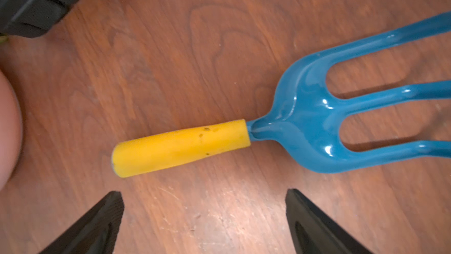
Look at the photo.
To start with the leftmost of the two items in the image, which should the arm pick up, the yellow handle or the blue rake?
the yellow handle

Could the gripper sweep through the whole left half of the photo and hit the blue rake?
no

